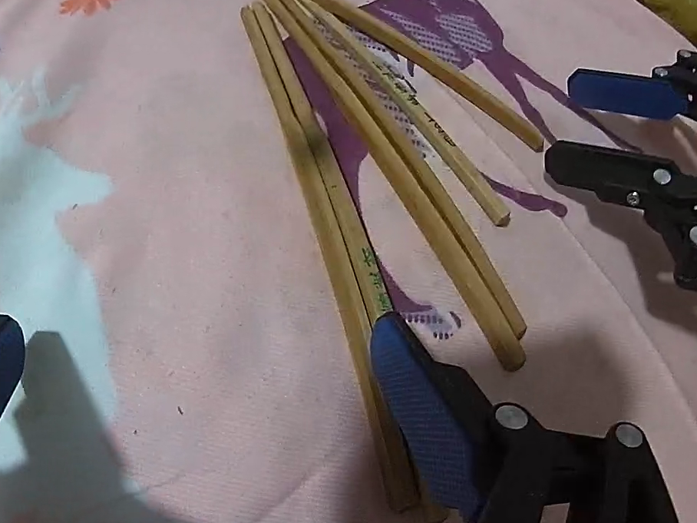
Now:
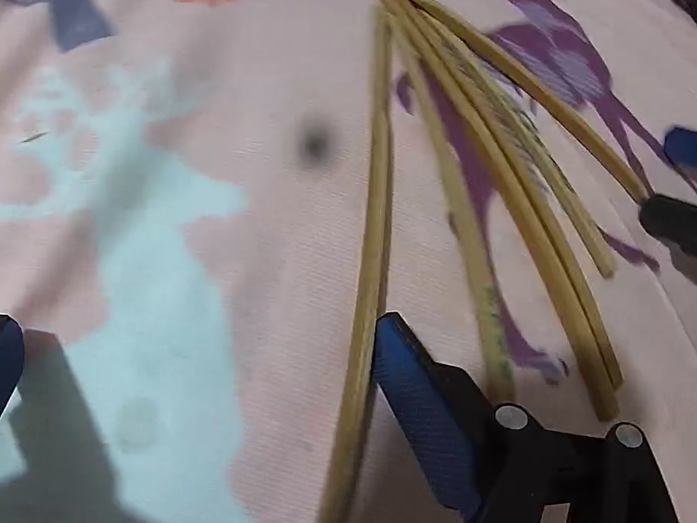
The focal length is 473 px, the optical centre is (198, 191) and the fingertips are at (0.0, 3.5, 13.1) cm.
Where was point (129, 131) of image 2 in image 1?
[11, 135]
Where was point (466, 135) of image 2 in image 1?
[333, 103]
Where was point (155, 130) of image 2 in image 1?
[33, 131]
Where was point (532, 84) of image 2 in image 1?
[410, 49]
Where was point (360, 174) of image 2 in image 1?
[226, 151]
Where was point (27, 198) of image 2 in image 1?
out of view
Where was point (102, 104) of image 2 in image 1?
out of view
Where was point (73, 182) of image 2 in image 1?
out of view
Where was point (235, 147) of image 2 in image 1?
[105, 139]
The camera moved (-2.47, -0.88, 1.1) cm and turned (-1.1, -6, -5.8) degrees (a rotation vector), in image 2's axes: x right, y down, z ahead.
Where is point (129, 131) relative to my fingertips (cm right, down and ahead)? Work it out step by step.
Match in image 1: (11, 135)
Lens distortion: too large to triangulate
Depth by eye ≈ 15.4 cm
Right of the camera = (x − centre x) × depth / focal length = (129 − 198) × 15.4 / 473 = -2.2 cm
Down from the camera = (y − centre y) × depth / focal length = (131 − 191) × 15.4 / 473 = -2.0 cm
Offset = (right, down, depth) − fingertips = (-2.2, -2.0, 15.4) − (0.0, 3.5, 13.1) = (-2.2, -5.5, 2.3) cm
Between the fingers? no
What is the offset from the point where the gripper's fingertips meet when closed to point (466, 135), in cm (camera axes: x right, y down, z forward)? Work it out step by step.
Match in image 1: (333, 103)
Lens distortion: too large to triangulate
Depth by eye ≈ 14.9 cm
Right of the camera ≈ 9.6 cm
Down from the camera ≈ -2.0 cm
Offset = (right, down, depth) − fingertips = (9.6, -2.0, 14.9) − (0.0, 3.5, 13.1) = (9.6, -5.5, 1.8) cm
Between the fingers? no
